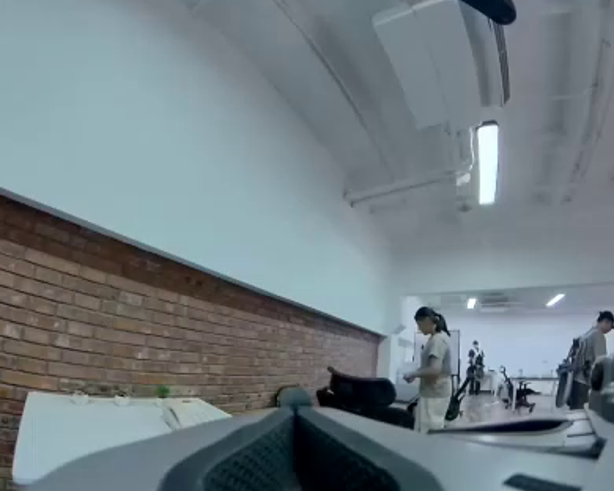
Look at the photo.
How far does the table at <103, 430> lie from the point of view of this shot? Roughly is fine. Tell me briefly. If it isn't there, say "N/A".
Answer: Roughly 0.4 metres.
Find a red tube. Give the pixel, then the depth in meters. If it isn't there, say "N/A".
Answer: N/A
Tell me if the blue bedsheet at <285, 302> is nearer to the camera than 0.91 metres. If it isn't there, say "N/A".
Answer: N/A
